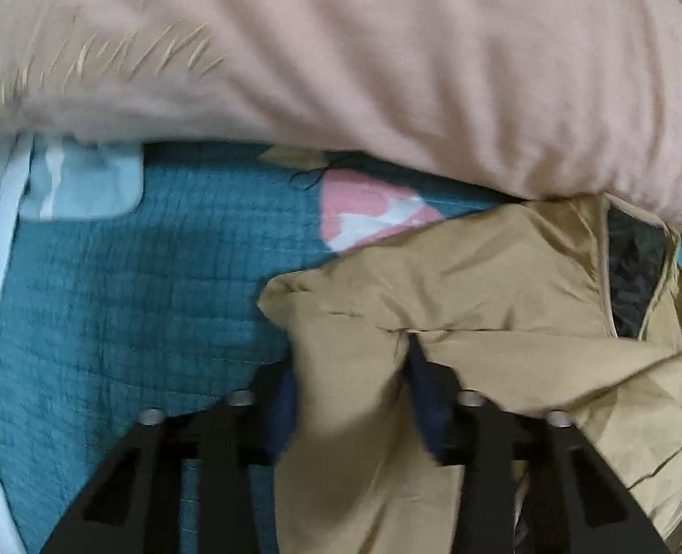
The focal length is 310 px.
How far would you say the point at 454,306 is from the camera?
12.2 centimetres

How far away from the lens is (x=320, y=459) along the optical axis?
94 mm

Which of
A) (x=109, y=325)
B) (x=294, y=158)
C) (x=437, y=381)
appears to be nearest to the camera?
(x=437, y=381)

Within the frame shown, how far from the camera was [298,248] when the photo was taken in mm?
135

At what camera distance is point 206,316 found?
0.121 metres

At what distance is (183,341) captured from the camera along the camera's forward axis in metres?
0.117

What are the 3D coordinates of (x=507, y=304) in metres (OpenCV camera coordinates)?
(0.077, 0.013, 0.126)

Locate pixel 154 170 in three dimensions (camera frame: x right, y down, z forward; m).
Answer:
(-0.100, -0.055, 0.134)

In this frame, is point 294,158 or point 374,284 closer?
point 374,284

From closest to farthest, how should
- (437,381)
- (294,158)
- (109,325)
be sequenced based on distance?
(437,381) < (109,325) < (294,158)

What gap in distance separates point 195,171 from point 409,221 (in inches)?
4.43

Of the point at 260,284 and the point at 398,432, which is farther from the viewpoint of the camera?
the point at 260,284

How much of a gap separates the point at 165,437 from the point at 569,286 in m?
0.182

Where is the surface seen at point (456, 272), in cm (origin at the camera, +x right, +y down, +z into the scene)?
(5.0, -0.2, 12.5)

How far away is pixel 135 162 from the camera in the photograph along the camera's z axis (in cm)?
12.2

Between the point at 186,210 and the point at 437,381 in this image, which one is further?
the point at 186,210

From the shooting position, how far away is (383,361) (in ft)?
0.349

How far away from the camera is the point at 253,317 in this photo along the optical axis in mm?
124

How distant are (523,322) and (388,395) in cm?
7.4

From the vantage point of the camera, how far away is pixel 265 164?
5.67 inches

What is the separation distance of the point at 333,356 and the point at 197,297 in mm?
66

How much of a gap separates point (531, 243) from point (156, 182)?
0.195 meters

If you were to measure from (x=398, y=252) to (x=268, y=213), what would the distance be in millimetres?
62
